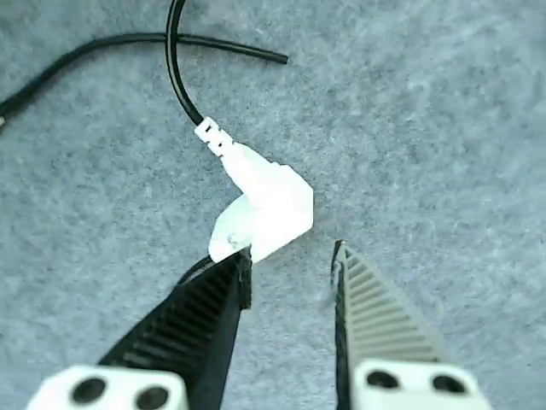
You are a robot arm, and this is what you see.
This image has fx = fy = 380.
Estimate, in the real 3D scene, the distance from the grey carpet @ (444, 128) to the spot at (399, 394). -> 13.7cm.
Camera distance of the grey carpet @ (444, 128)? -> 17.5cm.
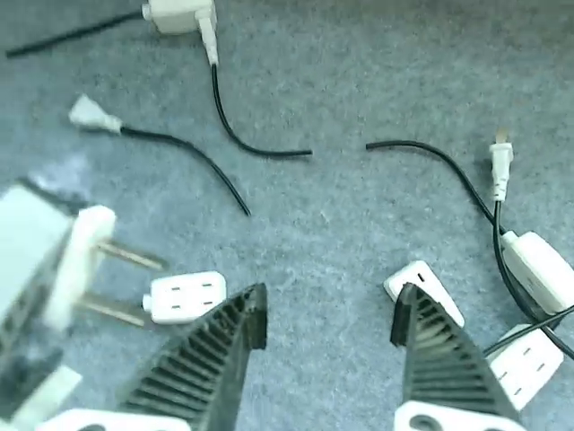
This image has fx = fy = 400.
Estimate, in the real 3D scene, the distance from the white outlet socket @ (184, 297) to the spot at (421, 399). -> 22.1cm.
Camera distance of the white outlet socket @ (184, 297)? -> 27.7cm.
